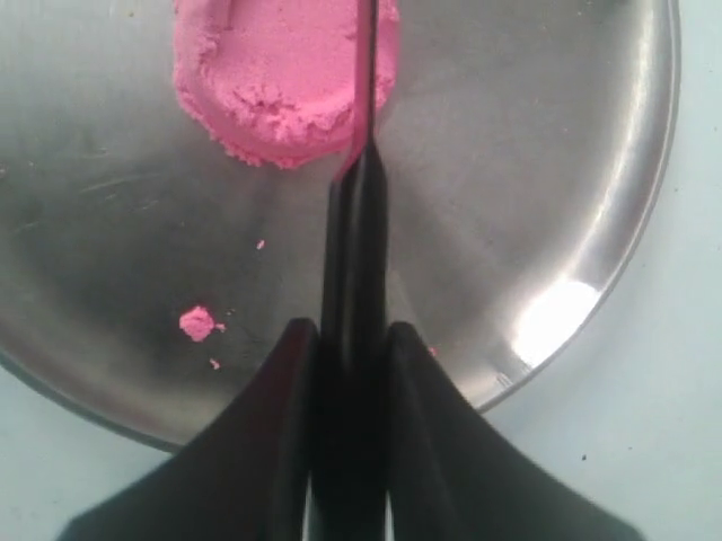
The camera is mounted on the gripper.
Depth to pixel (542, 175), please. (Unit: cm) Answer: 21.1
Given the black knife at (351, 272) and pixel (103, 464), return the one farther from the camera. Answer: pixel (103, 464)
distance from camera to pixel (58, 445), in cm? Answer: 17.5
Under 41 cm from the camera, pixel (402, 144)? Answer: Yep.
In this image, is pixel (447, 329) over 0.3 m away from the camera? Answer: Nope.
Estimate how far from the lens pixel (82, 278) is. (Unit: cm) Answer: 17.1
